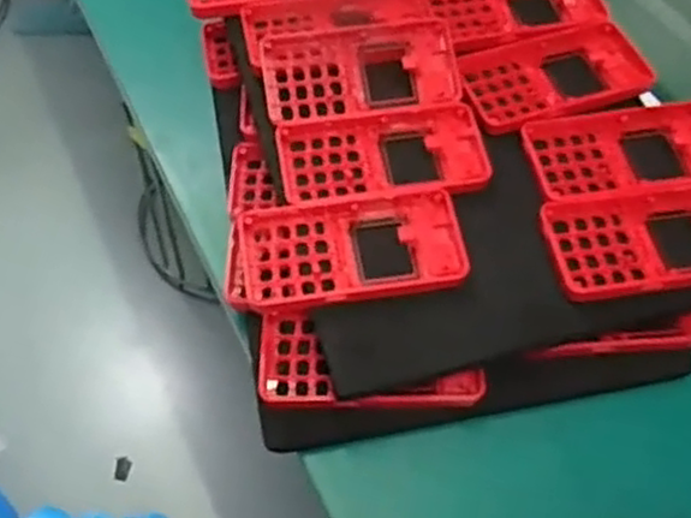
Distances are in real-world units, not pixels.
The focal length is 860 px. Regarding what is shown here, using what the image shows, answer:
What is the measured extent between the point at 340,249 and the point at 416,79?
0.445 feet

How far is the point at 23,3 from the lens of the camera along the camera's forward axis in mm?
1879

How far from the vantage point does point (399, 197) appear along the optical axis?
1.650 feet

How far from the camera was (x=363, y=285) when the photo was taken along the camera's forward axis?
1.548 ft

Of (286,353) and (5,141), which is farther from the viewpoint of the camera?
(5,141)

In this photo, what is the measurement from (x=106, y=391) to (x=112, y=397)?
0.018m

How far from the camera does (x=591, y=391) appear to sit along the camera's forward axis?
0.486 m

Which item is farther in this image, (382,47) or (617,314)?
(382,47)

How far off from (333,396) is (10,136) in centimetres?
150.9

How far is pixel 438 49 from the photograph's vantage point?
556mm

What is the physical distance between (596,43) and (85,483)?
960mm

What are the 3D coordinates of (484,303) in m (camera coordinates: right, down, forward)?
(0.076, 0.024, 0.472)

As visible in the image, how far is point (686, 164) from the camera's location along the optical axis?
1.725 ft

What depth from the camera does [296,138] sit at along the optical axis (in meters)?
0.529

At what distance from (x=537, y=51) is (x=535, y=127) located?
0.226ft

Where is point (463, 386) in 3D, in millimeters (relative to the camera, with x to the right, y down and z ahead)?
(63, 68, 466)

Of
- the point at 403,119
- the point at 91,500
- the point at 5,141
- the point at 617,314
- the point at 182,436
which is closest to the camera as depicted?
the point at 617,314

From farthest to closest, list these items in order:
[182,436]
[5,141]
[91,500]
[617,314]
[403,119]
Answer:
[5,141], [182,436], [91,500], [403,119], [617,314]

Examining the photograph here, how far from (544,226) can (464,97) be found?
104mm

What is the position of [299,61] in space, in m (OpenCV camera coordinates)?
(-0.029, -0.127, 0.547)

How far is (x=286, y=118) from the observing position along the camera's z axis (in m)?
0.534

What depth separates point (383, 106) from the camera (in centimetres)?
54.1

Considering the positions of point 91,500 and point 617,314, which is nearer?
point 617,314
